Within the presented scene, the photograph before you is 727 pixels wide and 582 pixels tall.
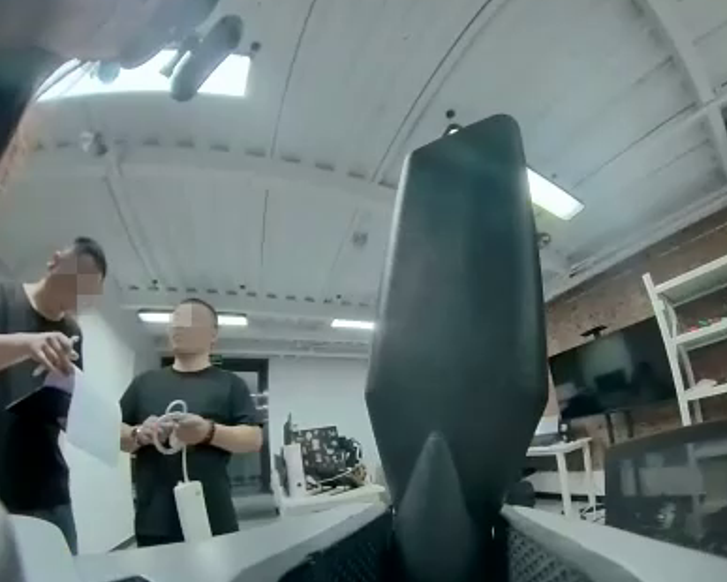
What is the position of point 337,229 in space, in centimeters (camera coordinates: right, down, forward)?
(-27.2, -61.9, 303.8)

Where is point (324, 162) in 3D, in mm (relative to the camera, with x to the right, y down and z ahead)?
(-330, -1009, 2321)

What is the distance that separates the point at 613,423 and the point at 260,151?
4068mm

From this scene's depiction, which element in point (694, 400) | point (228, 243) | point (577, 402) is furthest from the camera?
point (228, 243)

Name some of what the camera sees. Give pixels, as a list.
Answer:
- black tapered nozzle (446, 352)

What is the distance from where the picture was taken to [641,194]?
6.871 ft

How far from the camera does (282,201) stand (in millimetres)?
2684

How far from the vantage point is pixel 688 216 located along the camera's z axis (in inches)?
69.80

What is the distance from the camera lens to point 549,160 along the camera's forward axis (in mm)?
2082

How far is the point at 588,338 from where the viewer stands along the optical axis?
8.660 ft

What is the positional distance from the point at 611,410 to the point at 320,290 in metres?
3.818

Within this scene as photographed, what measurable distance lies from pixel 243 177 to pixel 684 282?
345.4 centimetres

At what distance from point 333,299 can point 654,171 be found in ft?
13.691

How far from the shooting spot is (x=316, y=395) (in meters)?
5.625

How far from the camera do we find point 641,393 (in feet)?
5.395

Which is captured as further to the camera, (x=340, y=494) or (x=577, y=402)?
(x=577, y=402)

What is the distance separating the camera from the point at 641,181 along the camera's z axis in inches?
77.67

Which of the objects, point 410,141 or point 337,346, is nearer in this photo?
point 410,141
